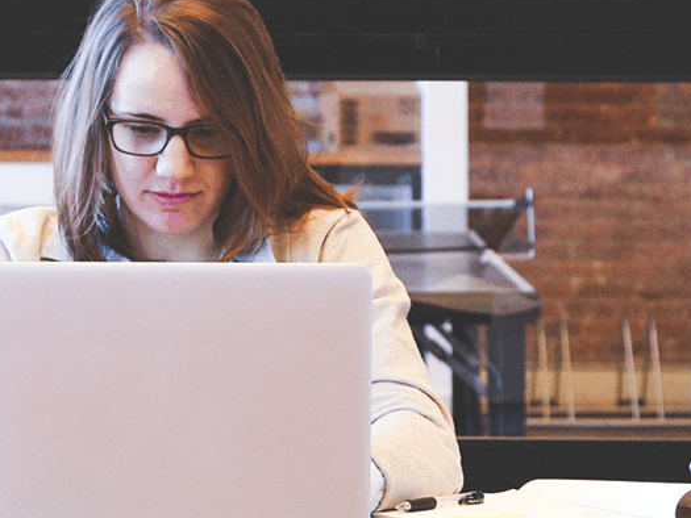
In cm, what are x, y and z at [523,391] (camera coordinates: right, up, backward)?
(27, -20, -262)

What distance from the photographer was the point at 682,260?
259cm

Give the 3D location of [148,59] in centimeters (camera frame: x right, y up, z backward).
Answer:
(-23, 23, -197)

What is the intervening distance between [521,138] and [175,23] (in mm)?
745

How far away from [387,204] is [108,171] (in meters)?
0.66

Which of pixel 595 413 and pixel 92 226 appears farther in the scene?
pixel 595 413

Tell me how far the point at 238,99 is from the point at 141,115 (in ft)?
0.37

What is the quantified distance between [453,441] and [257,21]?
61 centimetres

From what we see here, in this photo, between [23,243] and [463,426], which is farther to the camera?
[463,426]

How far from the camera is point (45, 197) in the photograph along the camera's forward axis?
258cm

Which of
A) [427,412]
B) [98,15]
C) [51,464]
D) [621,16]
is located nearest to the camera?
[51,464]

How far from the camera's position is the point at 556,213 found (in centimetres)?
257

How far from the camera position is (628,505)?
62.6 inches

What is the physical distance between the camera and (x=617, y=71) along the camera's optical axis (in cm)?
253

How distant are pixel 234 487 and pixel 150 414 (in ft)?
0.30

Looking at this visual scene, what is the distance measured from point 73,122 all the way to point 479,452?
0.86 meters

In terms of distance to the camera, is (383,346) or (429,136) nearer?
(383,346)

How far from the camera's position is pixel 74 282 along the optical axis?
134 centimetres

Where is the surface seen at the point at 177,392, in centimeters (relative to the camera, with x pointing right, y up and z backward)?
(-13, -10, -135)

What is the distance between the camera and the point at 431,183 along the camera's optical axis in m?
2.58

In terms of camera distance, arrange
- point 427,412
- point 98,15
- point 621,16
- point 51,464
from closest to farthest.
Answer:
point 51,464
point 427,412
point 98,15
point 621,16

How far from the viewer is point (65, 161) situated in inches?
80.9

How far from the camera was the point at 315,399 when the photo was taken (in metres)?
1.35
